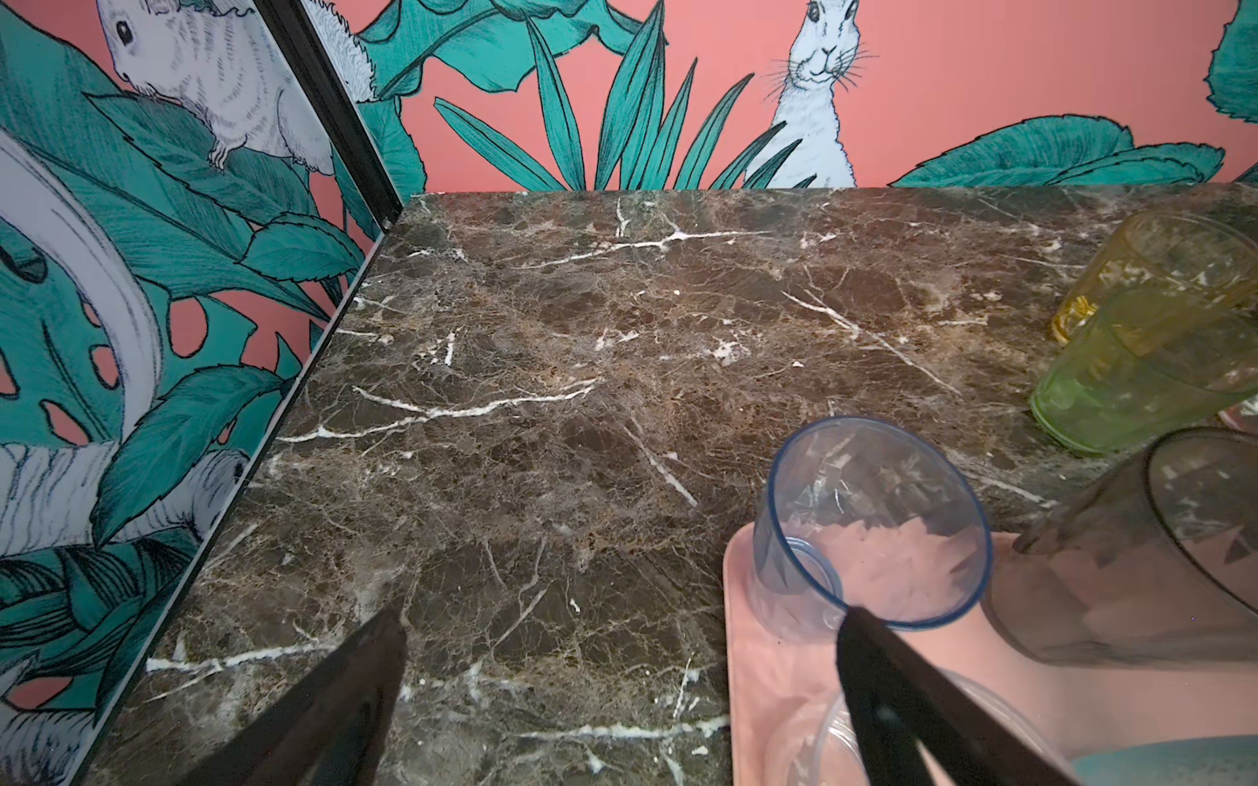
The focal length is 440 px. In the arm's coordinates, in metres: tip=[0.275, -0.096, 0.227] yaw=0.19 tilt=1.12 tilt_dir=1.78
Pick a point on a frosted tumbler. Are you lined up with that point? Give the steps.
Frosted tumbler: pixel (1129, 580)
Spot straight below the gripper: (628, 703)
Offset right in the image ≈ 0.213 m
Offset up in the image ≈ 0.031 m
Image right, in the arm's axes = (cos(yaw), sin(yaw)) = (cos(0.19), sin(0.19)) = (0.982, 0.189)
Image up, in the arm's axes = (-sin(yaw), cos(yaw)) = (-0.189, 0.982)
Move = offset right · image right + offset up · image up = 0.213 · (0.982, 0.189) + 0.031 · (-0.189, 0.982) = (0.203, 0.071) m
Target = tip + move = (0.275, -0.096) + (0.203, 0.071) = (0.478, -0.025) m
Distance to move = √(0.203² + 0.071²) = 0.215 m
Lined up (within 0.02 m)? 0.215 ≥ 0.02, so no
